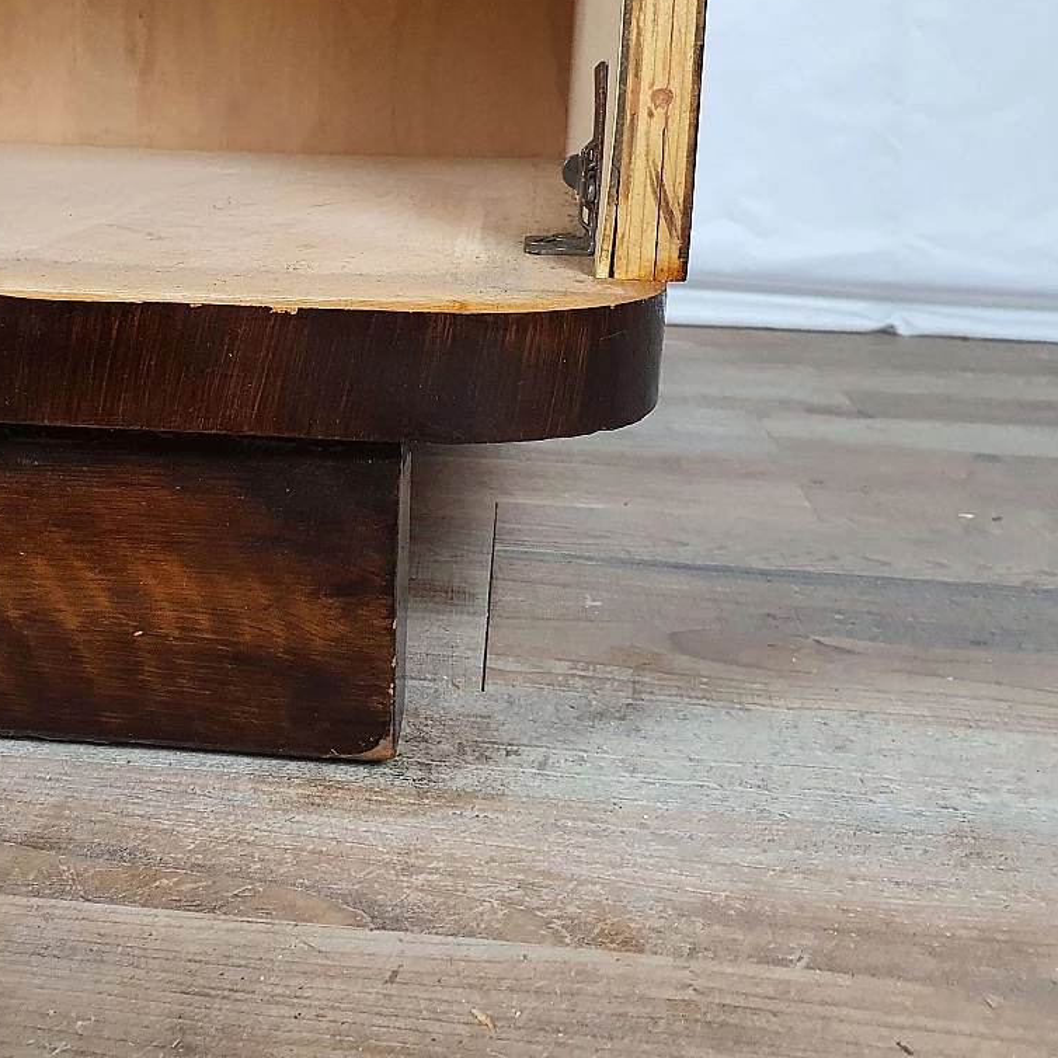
The estimated distance from the wooden leg block at pixel [51, 581] to the metal hinge at pixel [583, 183] is 7.1in.
The camera sees the wooden leg block at a depth of 21.4in.
The object referred to as the metal hinge is roughly 2.0in long.
